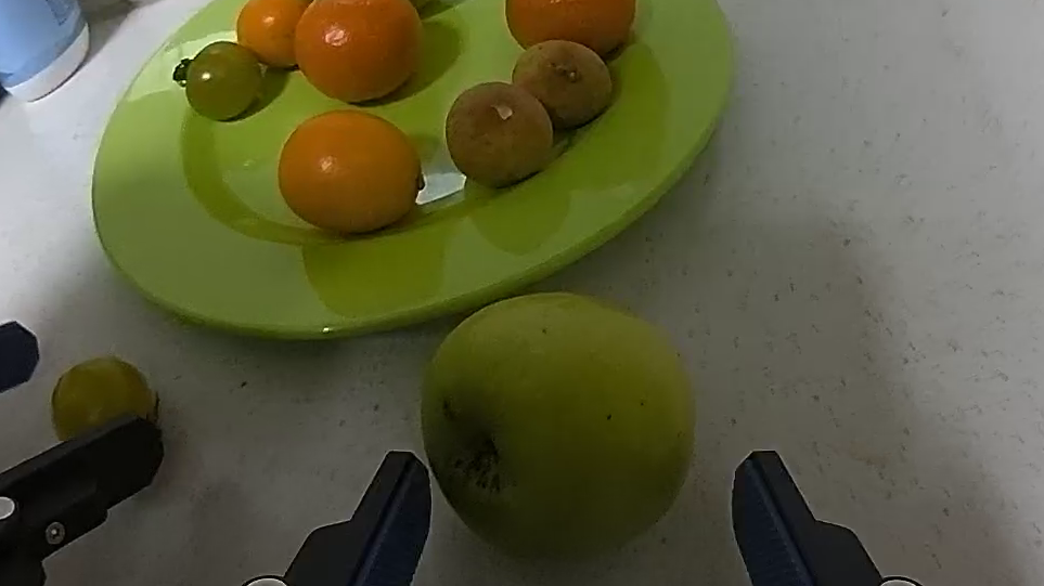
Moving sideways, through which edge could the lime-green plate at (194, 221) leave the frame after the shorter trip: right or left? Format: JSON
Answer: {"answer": "left"}
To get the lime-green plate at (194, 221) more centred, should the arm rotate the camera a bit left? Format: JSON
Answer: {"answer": "yes"}
